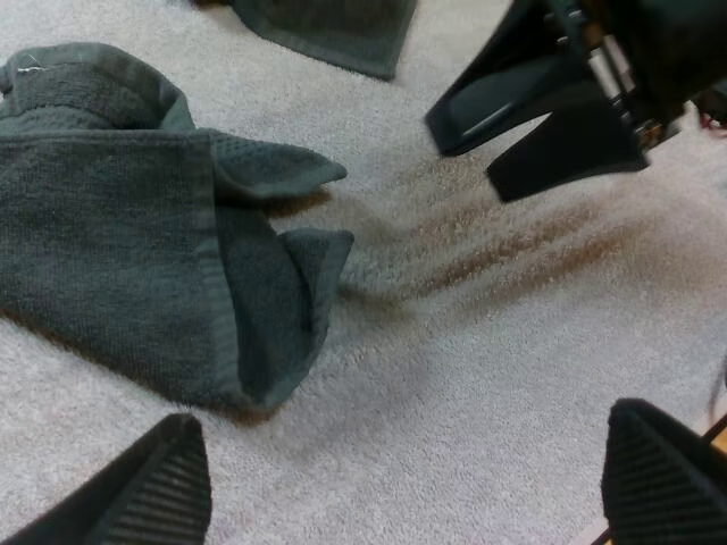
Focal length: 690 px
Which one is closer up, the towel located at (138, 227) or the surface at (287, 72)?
Going with the towel located at (138, 227).
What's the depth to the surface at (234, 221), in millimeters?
It's about 401 millimeters away.
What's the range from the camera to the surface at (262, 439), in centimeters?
Estimated at 33.3 centimeters.
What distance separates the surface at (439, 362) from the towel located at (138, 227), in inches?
I'd say 6.9 inches.
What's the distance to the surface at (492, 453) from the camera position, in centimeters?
The camera is 36.2 centimeters from the surface at (492, 453).
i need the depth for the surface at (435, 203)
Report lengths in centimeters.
The depth is 47.2 centimeters.
